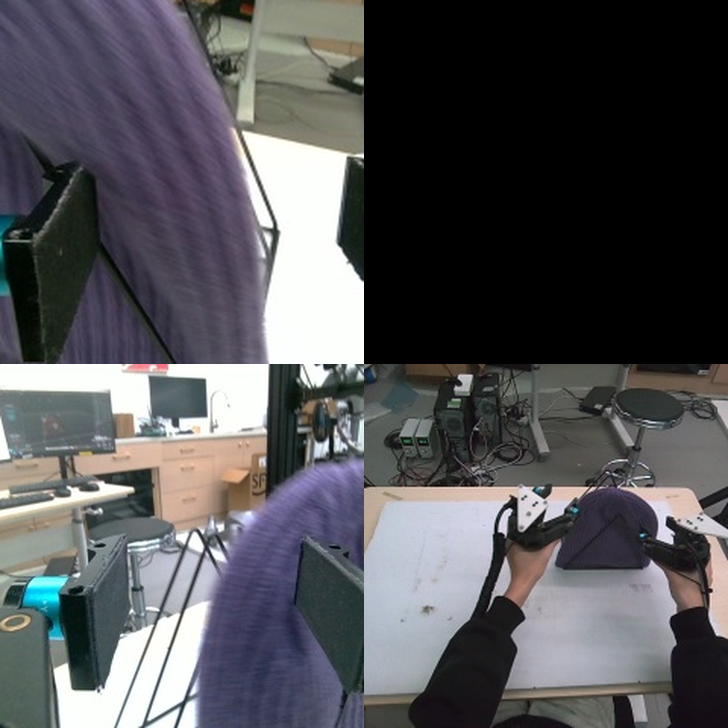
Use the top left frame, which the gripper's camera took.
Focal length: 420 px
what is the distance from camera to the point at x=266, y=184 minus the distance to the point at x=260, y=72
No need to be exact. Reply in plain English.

Something like -178 centimetres.

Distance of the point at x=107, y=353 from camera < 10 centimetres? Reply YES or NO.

NO

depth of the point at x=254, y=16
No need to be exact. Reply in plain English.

Somewhere near 167 centimetres.

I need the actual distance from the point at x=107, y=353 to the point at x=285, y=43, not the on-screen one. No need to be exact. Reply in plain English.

Around 254 centimetres.

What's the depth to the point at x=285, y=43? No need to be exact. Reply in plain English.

I'd estimate 246 centimetres.

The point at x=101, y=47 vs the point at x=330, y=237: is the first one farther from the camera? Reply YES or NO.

NO

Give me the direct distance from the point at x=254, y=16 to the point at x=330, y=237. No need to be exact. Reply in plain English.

I'd say 153 centimetres.

